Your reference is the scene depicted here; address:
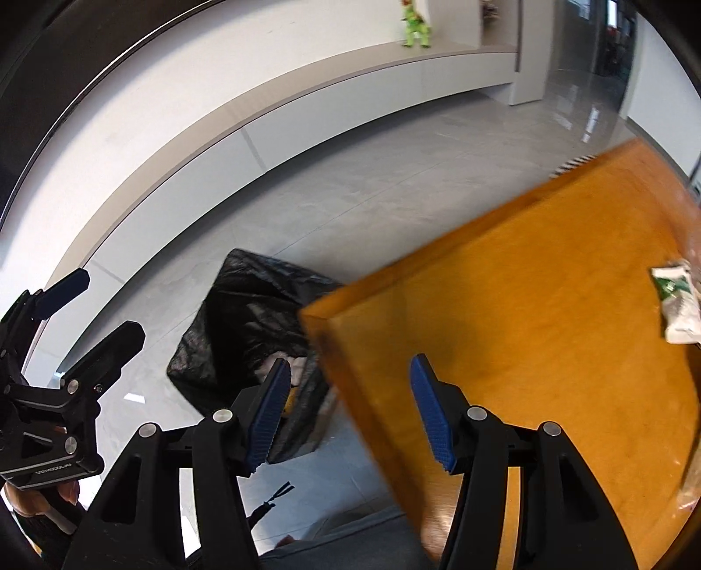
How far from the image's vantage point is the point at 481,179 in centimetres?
75.6

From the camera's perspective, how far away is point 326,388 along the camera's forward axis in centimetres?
43.7

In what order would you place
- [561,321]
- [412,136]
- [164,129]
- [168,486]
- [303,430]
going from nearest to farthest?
[168,486], [561,321], [303,430], [164,129], [412,136]

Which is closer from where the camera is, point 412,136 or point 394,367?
point 394,367

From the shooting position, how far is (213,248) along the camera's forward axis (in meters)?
0.863

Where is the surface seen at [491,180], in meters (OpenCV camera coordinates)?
(0.476, -0.377, 0.748)

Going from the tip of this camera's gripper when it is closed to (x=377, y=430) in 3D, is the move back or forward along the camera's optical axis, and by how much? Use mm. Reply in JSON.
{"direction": "forward", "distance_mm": 24}

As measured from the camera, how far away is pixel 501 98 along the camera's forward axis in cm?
97.0

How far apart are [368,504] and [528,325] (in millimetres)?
560

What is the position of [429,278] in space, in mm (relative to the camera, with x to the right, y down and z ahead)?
(59, -11, 191)

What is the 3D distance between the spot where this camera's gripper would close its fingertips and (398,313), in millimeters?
68

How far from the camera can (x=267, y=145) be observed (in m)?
0.667

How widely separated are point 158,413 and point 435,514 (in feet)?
3.006

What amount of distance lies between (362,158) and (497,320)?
882 mm

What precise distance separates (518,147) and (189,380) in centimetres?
132.9

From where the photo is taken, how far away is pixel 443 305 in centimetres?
18.1

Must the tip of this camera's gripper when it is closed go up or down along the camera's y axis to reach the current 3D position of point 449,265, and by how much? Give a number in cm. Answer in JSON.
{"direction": "up", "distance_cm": 5.7}

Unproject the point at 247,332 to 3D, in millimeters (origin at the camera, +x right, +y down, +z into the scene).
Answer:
(-255, 98, 633)

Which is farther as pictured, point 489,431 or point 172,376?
point 172,376

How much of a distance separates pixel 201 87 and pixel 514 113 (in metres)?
1.365

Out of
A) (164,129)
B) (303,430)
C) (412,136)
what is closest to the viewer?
(303,430)

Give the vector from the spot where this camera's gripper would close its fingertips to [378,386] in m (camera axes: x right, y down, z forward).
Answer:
(0.018, 0.023, 0.037)

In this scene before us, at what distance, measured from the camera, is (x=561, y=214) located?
19.3 centimetres

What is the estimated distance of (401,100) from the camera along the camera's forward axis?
74.0 cm

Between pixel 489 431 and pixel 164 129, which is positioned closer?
pixel 489 431

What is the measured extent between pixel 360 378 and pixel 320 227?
674 millimetres

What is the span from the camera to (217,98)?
64.3 centimetres
